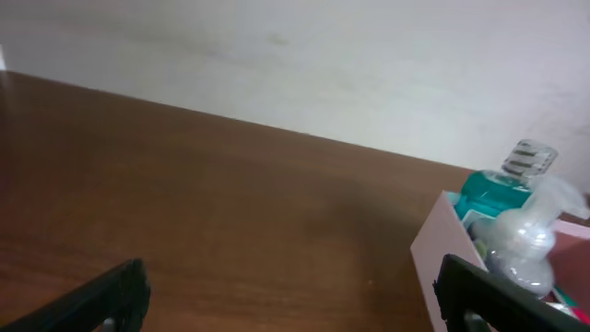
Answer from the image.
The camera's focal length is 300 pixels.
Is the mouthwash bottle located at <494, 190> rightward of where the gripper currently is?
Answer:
Yes.
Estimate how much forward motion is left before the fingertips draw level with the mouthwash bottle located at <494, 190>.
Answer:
187 millimeters.
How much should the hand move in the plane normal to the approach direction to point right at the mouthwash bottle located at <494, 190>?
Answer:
Right 200 millimeters and down 80 millimeters.
